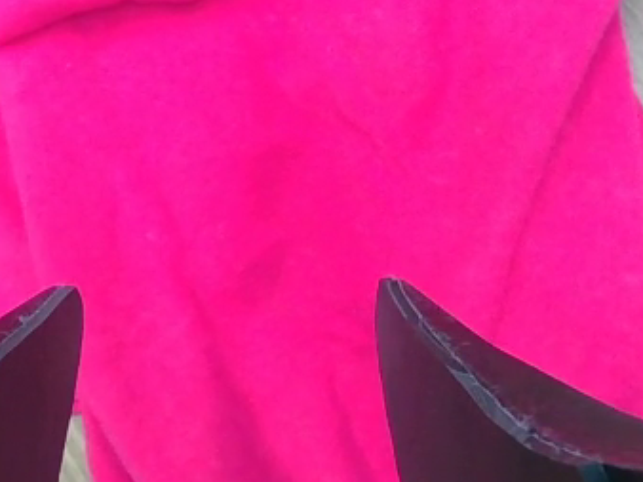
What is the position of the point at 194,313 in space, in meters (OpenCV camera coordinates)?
(-0.043, 0.024, 0.250)

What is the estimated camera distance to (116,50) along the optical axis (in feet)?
0.809

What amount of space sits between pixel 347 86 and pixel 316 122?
1.5 cm

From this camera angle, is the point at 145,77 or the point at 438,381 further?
the point at 145,77

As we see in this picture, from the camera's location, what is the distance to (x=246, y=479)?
0.245 metres

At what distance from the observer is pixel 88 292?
0.795 ft

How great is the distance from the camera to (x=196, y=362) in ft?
0.813

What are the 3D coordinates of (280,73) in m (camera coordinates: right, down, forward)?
(-0.014, -0.056, 0.250)

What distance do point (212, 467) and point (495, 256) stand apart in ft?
0.367

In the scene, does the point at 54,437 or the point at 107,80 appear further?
the point at 107,80

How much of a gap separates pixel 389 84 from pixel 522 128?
1.73 inches

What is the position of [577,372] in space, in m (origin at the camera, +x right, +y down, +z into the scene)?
(0.077, 0.040, 0.239)

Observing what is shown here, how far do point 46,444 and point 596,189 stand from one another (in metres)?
0.178

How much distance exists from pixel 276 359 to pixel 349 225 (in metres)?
0.050

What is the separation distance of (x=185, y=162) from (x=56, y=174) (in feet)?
0.142

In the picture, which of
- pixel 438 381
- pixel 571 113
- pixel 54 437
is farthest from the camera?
pixel 571 113

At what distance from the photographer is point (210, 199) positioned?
252 millimetres

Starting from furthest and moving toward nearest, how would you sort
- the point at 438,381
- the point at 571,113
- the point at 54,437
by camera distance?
the point at 571,113, the point at 54,437, the point at 438,381

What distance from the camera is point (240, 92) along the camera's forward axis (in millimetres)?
251

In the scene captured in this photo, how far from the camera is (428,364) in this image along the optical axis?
0.359 ft

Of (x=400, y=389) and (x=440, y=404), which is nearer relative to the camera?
(x=440, y=404)

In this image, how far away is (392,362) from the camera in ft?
0.450

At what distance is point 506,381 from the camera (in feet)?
0.315
